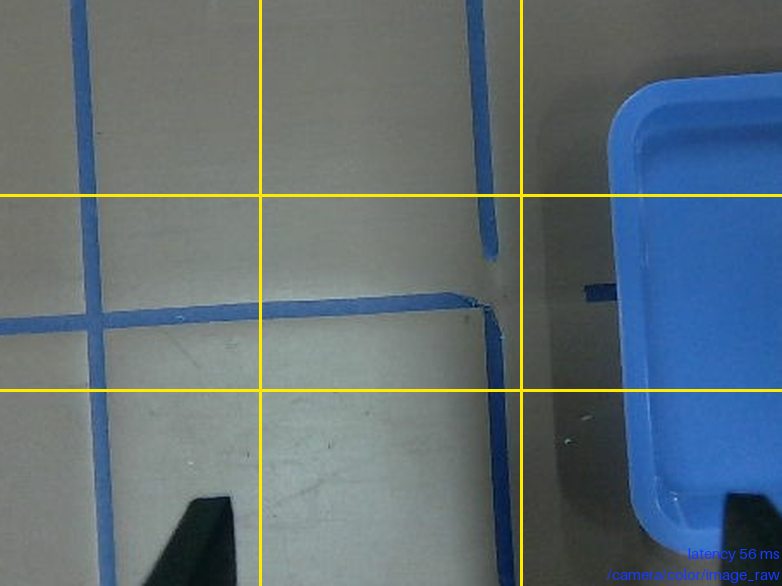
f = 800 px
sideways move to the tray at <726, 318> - 17 centimeters right
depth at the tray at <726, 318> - 47 centimeters
